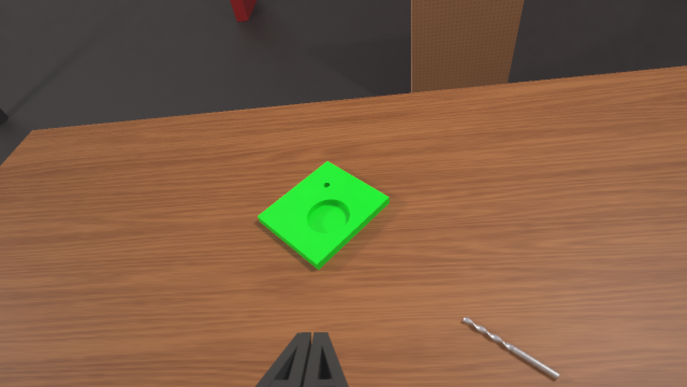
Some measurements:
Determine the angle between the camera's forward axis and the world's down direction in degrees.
about 43°
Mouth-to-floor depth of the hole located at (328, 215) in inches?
about 0.3 inches
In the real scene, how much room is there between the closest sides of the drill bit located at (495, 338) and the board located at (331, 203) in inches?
about 4.4 inches
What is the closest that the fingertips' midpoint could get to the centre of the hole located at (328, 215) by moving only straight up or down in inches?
about 7.0 inches
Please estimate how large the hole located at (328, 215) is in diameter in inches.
about 1.5 inches
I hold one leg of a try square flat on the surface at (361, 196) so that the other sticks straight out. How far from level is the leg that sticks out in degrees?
about 90°
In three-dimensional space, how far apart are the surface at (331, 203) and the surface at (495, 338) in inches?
about 7.0 inches
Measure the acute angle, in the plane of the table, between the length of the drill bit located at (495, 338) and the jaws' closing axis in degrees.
about 40°
